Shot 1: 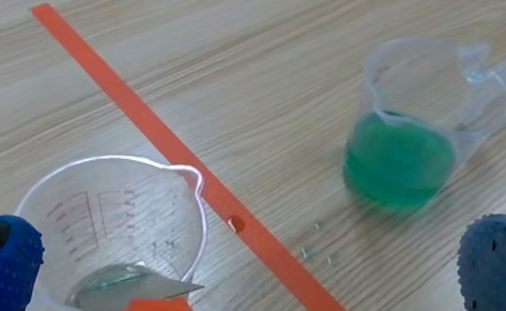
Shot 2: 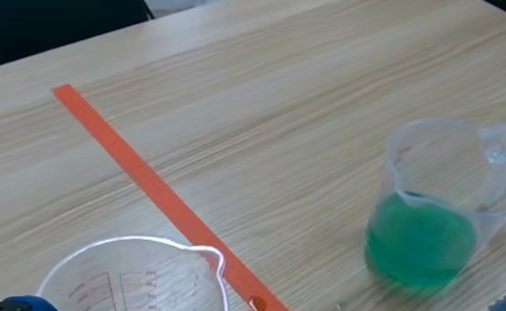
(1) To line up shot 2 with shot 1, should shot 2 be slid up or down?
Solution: up
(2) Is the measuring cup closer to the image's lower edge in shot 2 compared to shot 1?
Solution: yes
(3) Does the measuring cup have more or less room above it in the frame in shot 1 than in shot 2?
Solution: less
